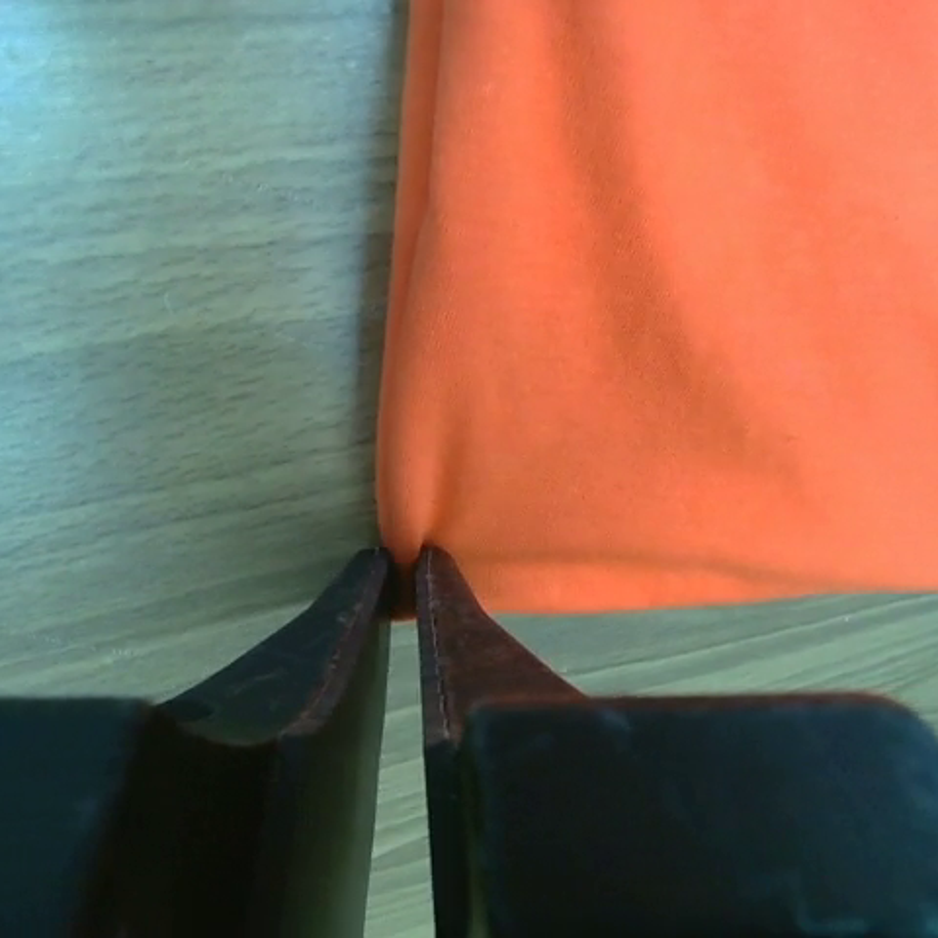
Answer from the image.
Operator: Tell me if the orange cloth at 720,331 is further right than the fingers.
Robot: Yes.
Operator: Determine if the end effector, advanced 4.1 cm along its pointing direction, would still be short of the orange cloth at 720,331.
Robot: No.
